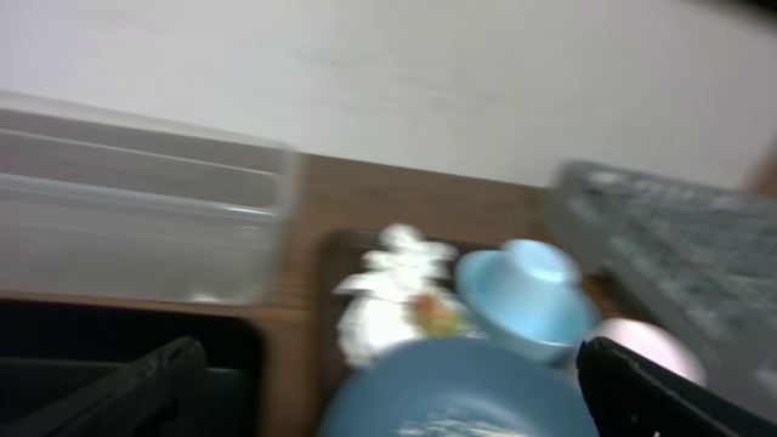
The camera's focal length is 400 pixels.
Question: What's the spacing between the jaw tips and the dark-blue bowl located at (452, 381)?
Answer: 21.8 centimetres

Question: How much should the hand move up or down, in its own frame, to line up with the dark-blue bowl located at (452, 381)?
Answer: down: 16.3 centimetres

